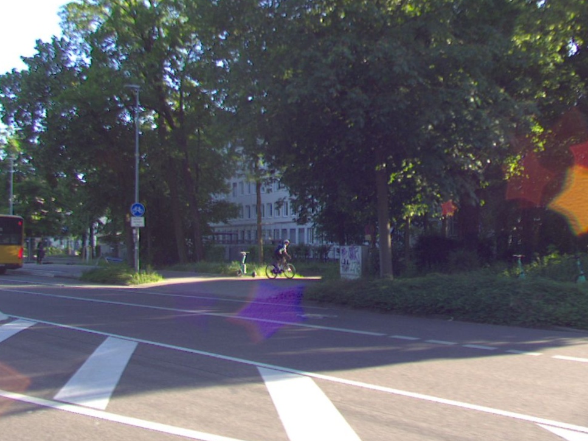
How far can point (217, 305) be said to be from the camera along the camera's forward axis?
659 inches

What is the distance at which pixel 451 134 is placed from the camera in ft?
42.9

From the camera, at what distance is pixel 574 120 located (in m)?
20.7

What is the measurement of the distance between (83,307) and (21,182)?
7078 centimetres

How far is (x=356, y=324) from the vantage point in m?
11.8

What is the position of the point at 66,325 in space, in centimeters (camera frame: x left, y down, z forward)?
(416, 188, 1168)

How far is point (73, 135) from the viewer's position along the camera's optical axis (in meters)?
32.3

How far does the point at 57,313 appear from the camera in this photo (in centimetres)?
1407

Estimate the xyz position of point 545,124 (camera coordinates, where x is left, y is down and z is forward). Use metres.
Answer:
(-8.57, -3.19, 19.97)

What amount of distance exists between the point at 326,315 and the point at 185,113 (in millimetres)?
26200

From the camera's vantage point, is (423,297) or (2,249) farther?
(2,249)

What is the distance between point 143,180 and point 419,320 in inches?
889

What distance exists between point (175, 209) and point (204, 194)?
5.81m

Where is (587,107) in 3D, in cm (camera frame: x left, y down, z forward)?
(-1152, -430, 2286)

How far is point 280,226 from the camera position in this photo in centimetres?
7392

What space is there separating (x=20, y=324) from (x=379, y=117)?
819cm

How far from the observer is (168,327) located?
11269 millimetres

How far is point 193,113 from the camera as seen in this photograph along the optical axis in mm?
37791

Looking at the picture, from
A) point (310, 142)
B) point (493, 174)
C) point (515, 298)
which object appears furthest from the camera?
point (493, 174)

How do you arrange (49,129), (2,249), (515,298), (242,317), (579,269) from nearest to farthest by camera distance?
(515,298)
(242,317)
(579,269)
(49,129)
(2,249)

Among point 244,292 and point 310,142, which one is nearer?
point 310,142

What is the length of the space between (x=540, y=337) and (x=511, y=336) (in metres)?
0.53

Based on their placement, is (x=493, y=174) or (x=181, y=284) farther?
(x=181, y=284)
